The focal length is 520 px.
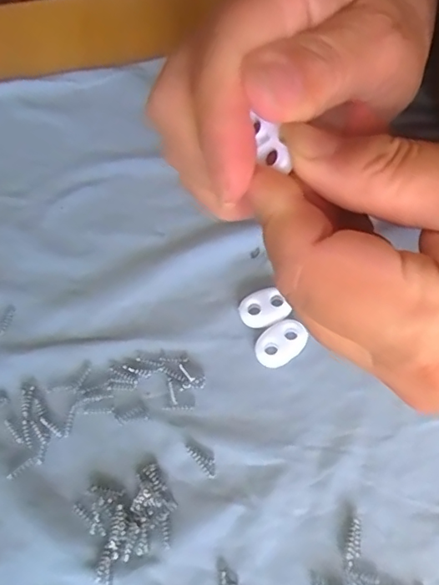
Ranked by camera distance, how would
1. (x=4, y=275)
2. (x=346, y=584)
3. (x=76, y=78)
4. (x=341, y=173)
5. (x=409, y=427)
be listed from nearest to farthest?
(x=341, y=173) < (x=346, y=584) < (x=409, y=427) < (x=4, y=275) < (x=76, y=78)

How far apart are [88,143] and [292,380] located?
6.45 inches

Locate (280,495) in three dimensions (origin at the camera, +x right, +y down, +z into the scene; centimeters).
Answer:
(2.2, 7.2, 18.7)

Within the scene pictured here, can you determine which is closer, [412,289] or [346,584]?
[412,289]

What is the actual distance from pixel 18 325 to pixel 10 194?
7.4cm

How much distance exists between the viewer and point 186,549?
184mm

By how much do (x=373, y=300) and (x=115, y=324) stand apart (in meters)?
0.136

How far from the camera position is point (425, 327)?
11.1 cm

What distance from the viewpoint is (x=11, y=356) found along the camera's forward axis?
22.6cm

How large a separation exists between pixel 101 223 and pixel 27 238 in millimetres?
35

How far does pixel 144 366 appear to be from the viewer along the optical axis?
0.216 meters

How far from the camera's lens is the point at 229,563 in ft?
0.595

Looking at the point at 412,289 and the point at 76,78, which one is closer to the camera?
the point at 412,289

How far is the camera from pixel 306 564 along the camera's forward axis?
0.583 feet

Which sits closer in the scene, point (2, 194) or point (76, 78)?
point (2, 194)

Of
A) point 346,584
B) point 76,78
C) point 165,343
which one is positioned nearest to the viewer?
point 346,584

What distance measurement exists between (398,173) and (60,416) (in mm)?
157

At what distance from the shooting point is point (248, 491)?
0.621 ft

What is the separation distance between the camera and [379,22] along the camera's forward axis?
0.156m

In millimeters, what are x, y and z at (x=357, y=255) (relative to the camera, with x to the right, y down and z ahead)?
(32, -8, 119)

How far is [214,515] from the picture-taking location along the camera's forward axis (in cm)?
18.7

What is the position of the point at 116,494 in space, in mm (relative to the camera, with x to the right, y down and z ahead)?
(-37, 73, 196)

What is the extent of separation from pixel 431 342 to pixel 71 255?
0.589 ft
